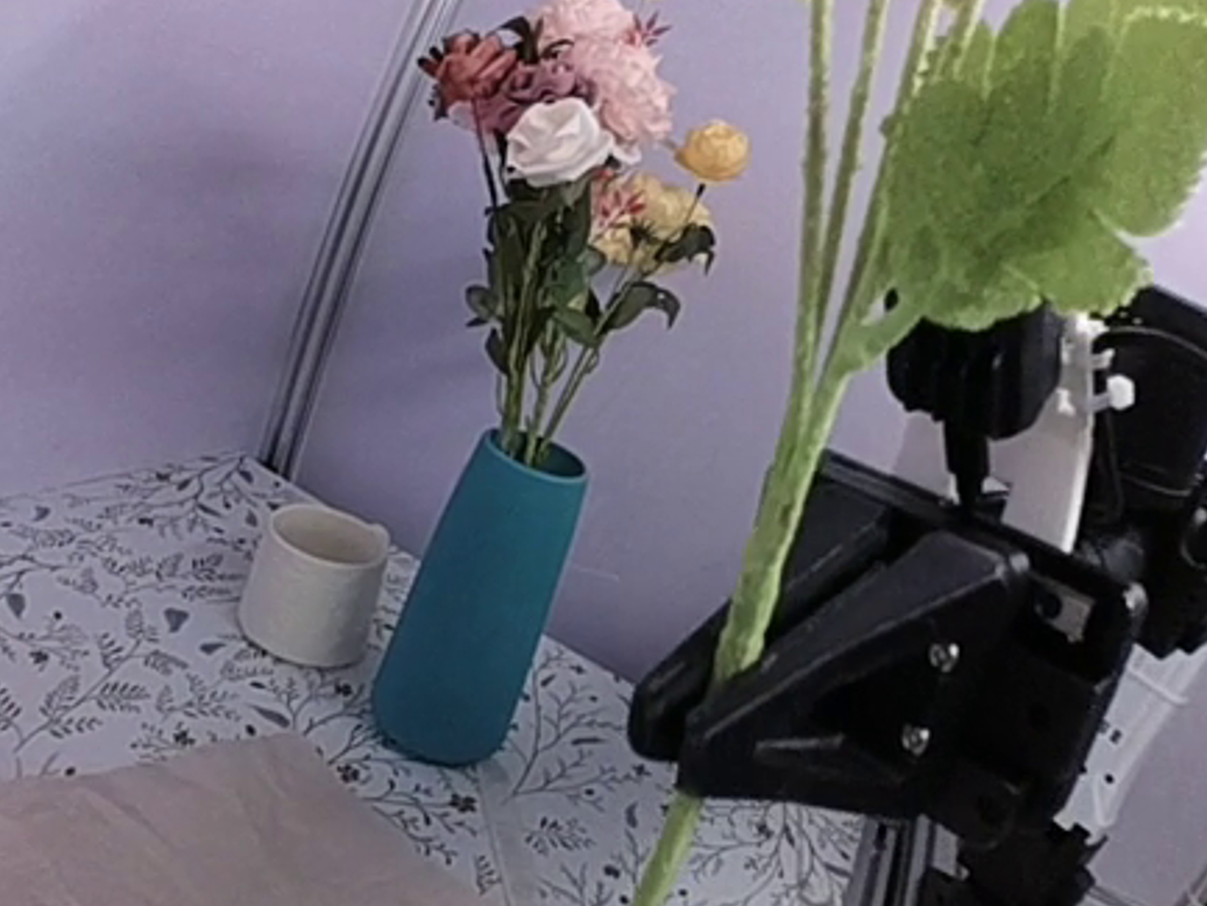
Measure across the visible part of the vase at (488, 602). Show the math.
True size ≈ 8.4 cm
Edge pixels: (417, 577), (543, 622)
Size in the image = sqrt((543 - 417)^2 + (622 - 577)^2) = 134 px
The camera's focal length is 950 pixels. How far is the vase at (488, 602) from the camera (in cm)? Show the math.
Depth = focal length * true size / size in the image = 950 * 8.4 / 134 = 59.6 cm
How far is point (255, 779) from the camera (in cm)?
51.0
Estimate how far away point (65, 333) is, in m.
0.630
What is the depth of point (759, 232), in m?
0.770
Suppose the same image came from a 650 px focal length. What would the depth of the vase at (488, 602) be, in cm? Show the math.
Depth = focal length * true size / size in the image = 650 * 8.4 / 134 = 40.7 cm
